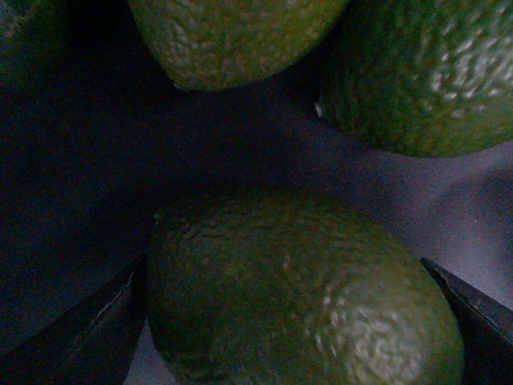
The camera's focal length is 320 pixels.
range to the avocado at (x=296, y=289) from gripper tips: 3.9 cm.
